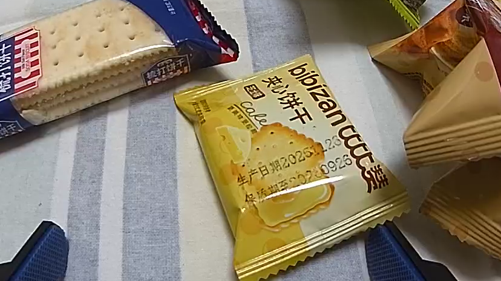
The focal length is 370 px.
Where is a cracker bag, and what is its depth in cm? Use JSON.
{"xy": [300, 182], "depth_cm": 10.6}
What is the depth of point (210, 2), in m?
0.166
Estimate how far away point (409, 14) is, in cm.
15.1
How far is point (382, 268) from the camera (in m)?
0.094
